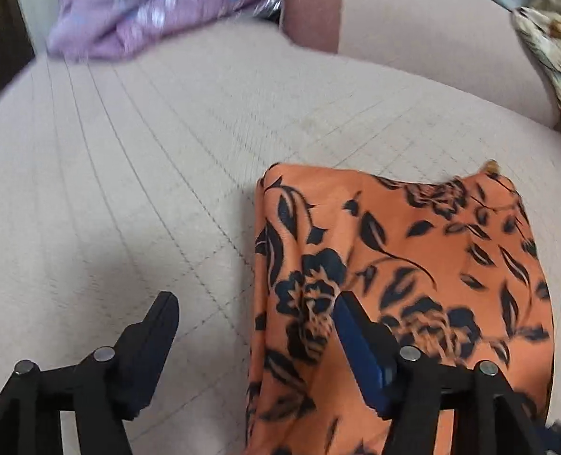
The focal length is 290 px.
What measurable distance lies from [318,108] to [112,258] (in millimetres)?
285

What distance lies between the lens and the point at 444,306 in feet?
0.528

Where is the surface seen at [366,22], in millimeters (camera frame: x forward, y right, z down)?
(405, 160, -358)

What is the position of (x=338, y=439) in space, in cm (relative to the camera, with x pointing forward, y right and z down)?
(11.4, 3.1, 10.4)

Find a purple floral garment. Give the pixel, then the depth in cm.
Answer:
[165,14], 35.0 cm

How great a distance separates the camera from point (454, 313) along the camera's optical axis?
0.158m

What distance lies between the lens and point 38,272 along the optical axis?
0.603 feet

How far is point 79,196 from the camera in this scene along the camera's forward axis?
0.230 metres

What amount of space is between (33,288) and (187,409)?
162mm

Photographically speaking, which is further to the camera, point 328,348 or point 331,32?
point 331,32

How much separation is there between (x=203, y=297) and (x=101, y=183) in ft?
0.513

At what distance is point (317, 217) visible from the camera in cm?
18.6

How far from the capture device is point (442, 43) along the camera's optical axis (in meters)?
0.406

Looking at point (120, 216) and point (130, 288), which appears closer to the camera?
point (130, 288)

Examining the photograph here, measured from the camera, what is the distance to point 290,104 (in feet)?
1.109

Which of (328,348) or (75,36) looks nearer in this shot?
(328,348)

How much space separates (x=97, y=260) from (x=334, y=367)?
0.190 meters

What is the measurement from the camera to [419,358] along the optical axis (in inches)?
2.95

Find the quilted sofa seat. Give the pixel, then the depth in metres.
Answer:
(89,204), 0.227 metres

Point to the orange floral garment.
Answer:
(403, 275)
